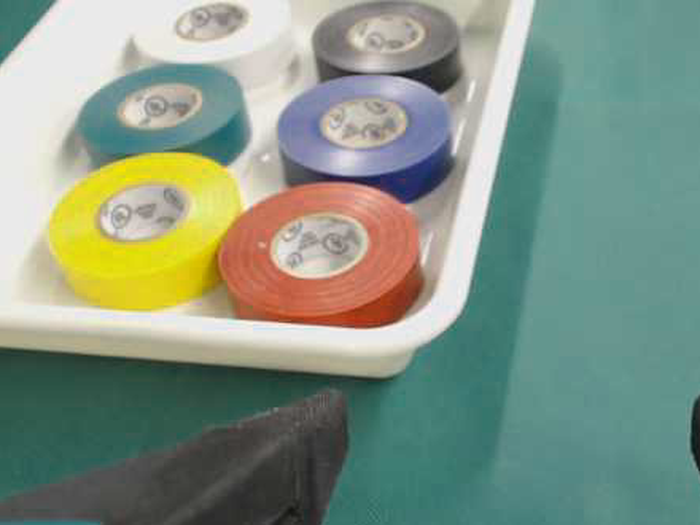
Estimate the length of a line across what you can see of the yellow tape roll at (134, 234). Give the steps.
Actual span ≈ 7.1 cm
Edge pixels: (52, 251), (239, 214)
Span in pixels = √((239 − 52)² + (251 − 214)²) = 191 px
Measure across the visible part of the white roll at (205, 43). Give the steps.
Actual span ≈ 7.6 cm
Edge pixels: (134, 43), (293, 43)
Span in pixels = 293 − 134 = 159 px
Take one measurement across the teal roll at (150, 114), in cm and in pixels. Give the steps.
Actual span ≈ 7.3 cm
Edge pixels: (80, 115), (247, 113)
Span in pixels = √((247 − 80)² + (115 − 113)²) = 167 px
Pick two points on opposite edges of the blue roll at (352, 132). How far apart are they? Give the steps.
Actual span ≈ 7.4 cm
Edge pixels: (280, 122), (451, 146)
Span in pixels = √((451 − 280)² + (146 − 122)²) = 173 px
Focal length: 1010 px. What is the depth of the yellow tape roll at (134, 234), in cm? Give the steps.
Depth = focal length × actual span / span in pixels = 1010 × 7.1 / 191 = 37.5 cm
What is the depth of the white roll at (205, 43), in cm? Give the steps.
Depth = focal length × actual span / span in pixels = 1010 × 7.6 / 159 = 48.3 cm
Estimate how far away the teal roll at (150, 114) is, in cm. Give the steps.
Depth = focal length × actual span / span in pixels = 1010 × 7.3 / 167 = 44.1 cm
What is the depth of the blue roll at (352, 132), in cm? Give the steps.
Depth = focal length × actual span / span in pixels = 1010 × 7.4 / 173 = 43.2 cm
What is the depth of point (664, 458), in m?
0.33
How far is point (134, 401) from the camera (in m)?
0.35
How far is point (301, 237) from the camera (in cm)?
38.6
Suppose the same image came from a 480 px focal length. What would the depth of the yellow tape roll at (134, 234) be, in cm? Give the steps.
Depth = focal length × actual span / span in pixels = 480 × 7.1 / 191 = 17.8 cm
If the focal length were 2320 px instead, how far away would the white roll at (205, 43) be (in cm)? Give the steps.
Depth = focal length × actual span / span in pixels = 2320 × 7.6 / 159 = 110.9 cm
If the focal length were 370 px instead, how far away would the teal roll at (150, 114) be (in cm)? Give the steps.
Depth = focal length × actual span / span in pixels = 370 × 7.3 / 167 = 16.2 cm
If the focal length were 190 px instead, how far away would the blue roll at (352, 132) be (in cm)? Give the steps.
Depth = focal length × actual span / span in pixels = 190 × 7.4 / 173 = 8.1 cm
